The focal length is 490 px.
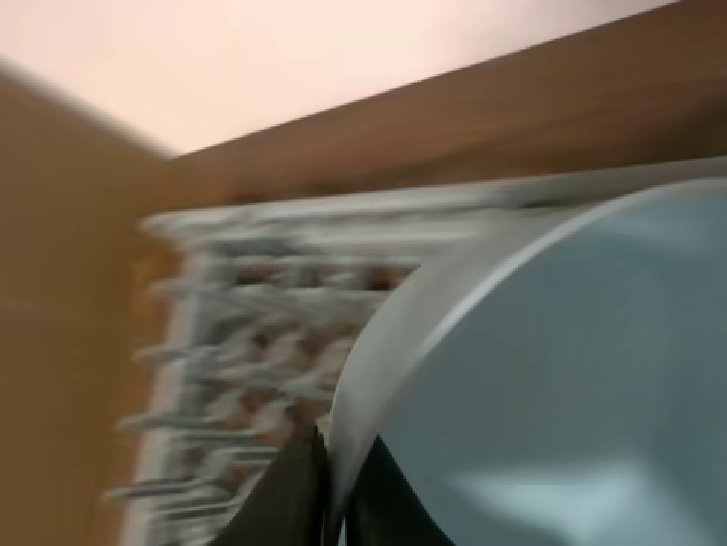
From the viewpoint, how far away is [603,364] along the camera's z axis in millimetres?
154

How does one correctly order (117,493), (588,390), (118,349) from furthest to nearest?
(118,349), (117,493), (588,390)

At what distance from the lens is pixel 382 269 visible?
36.8cm

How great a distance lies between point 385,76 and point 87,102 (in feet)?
1.065

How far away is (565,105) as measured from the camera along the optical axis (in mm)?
344

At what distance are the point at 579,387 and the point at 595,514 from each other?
1.54 inches

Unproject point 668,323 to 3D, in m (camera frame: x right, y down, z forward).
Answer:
(0.091, 0.015, 0.153)

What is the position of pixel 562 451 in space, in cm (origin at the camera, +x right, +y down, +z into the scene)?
(6.0, 5.4, 15.4)

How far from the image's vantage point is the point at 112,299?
530mm

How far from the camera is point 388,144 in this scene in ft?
1.377

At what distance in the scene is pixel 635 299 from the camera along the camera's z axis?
0.150 meters

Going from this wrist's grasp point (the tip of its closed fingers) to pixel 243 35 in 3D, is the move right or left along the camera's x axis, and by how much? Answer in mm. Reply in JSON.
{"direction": "left", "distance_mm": 89}

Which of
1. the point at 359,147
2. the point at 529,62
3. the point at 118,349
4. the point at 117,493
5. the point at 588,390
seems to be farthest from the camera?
the point at 118,349

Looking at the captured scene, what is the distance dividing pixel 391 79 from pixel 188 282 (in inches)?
10.42

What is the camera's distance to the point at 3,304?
43.7 centimetres

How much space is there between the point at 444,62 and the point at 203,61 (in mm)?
208

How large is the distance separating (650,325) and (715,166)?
0.583 ft

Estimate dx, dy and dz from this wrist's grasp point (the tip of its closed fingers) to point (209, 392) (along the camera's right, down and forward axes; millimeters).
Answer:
(-131, 73, 340)

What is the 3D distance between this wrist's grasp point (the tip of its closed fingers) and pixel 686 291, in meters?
0.118

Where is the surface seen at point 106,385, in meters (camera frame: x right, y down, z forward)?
(-0.282, 0.124, 0.518)

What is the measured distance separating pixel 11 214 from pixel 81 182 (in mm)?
80

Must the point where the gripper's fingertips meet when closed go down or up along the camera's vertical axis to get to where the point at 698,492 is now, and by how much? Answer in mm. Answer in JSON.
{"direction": "down", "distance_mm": 31}

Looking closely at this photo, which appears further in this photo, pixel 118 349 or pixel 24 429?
pixel 118 349

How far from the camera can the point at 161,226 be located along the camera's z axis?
1.333ft

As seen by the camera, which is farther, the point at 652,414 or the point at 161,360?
the point at 161,360

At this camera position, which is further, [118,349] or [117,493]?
[118,349]

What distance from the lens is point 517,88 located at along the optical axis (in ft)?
1.207
